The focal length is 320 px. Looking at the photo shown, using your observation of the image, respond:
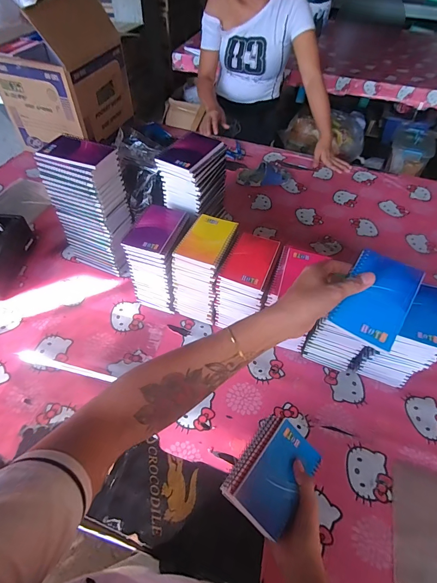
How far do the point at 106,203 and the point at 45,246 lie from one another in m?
0.298

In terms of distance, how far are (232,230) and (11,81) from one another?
926 millimetres

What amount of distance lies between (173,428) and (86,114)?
3.243ft

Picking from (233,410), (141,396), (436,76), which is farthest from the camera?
(436,76)

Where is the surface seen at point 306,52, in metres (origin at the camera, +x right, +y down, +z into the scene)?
(0.320, -0.872, 1.178)

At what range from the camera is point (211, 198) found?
736 millimetres

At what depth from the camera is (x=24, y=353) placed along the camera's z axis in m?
0.665

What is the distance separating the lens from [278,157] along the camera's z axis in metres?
1.213

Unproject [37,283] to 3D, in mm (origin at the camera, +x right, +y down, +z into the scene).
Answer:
(-444, -21, 796)

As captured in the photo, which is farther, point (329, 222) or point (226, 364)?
point (329, 222)

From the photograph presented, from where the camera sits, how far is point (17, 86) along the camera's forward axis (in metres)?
1.019

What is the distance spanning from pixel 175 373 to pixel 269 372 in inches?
13.87

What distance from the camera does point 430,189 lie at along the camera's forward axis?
3.618 feet

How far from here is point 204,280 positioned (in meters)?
0.630

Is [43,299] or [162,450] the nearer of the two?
[162,450]

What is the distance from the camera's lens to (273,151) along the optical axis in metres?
1.234

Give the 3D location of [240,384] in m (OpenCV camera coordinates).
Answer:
(0.044, 0.185, 0.644)

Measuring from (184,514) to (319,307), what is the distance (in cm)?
39.5

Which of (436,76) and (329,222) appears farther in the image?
(436,76)

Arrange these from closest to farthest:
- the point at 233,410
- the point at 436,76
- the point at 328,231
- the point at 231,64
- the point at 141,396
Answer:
1. the point at 141,396
2. the point at 233,410
3. the point at 328,231
4. the point at 231,64
5. the point at 436,76

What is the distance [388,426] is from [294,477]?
25.7 cm

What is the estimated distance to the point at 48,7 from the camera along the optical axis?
0.855 metres

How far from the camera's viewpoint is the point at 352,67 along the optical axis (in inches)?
77.60
